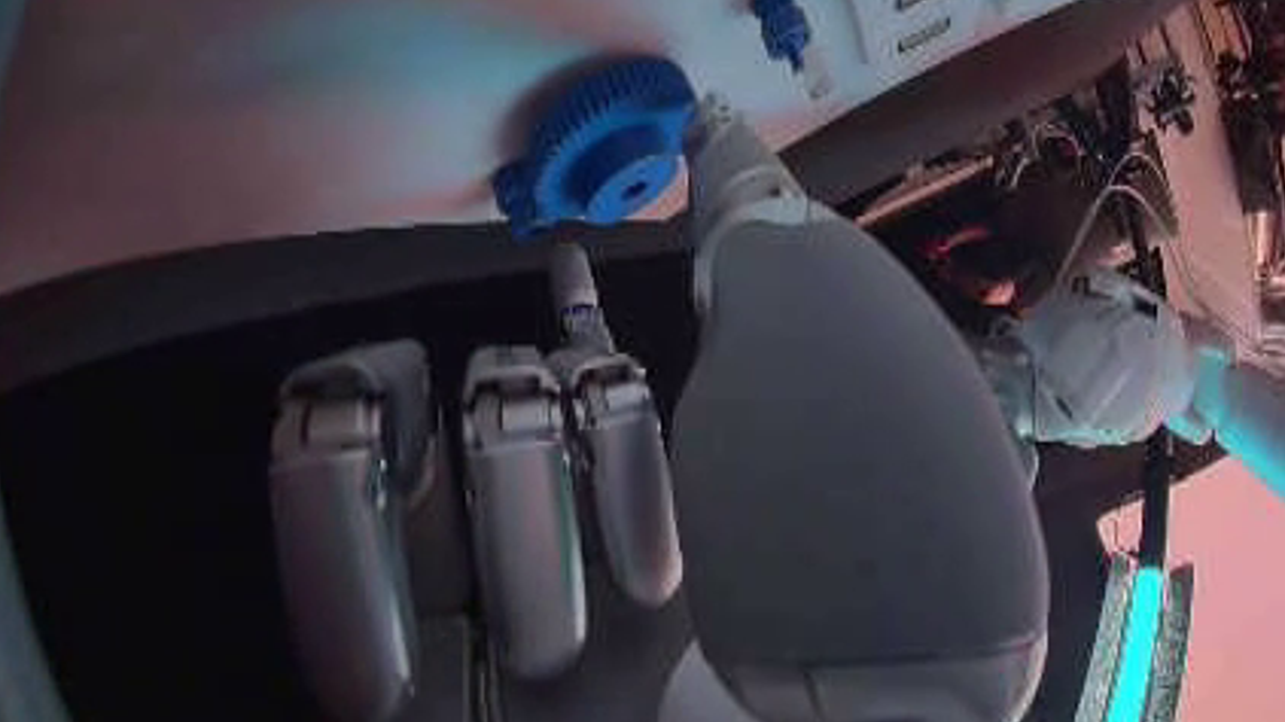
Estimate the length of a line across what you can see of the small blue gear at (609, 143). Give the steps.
Physical size: about 7.4 cm
Edge pixels: (518, 235), (682, 71)
Size in pixels = sqrt((682 - 518)^2 + (235 - 71)^2) = 232 px
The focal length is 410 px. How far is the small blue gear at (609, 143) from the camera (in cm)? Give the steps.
Distance from the camera = focal length * physical size / size in pixels = 410 * 7.4 / 232 = 13.1 cm
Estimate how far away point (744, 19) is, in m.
0.11
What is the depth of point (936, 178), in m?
1.34
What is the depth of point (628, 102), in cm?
11.2
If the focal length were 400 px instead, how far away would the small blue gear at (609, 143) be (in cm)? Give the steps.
Distance from the camera = focal length * physical size / size in pixels = 400 * 7.4 / 232 = 12.8 cm
